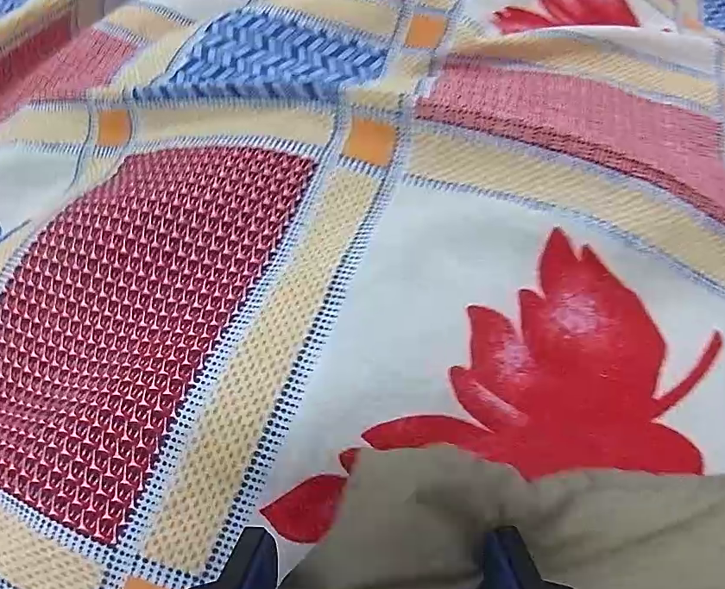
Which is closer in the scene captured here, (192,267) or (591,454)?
(591,454)

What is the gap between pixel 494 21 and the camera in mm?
248

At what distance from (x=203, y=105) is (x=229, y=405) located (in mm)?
138

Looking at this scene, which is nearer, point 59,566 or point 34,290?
point 59,566

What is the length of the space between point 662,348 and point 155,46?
276 mm

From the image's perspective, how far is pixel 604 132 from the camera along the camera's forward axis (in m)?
0.207

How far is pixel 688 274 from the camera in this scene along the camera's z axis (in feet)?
0.586

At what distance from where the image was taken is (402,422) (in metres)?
0.150

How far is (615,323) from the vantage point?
6.71 inches

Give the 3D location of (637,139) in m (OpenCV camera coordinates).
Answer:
(0.118, -0.073, 0.205)

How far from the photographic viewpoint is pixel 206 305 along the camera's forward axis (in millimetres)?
168

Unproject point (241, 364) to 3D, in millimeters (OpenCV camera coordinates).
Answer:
(-36, 20, 152)

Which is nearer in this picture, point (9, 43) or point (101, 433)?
point (101, 433)

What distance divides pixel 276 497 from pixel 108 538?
0.160 feet

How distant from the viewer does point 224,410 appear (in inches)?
5.66

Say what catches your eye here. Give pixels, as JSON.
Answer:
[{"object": "jacket", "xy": [720, 568]}]

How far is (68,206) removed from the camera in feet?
0.623

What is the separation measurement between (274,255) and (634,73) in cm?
20.0
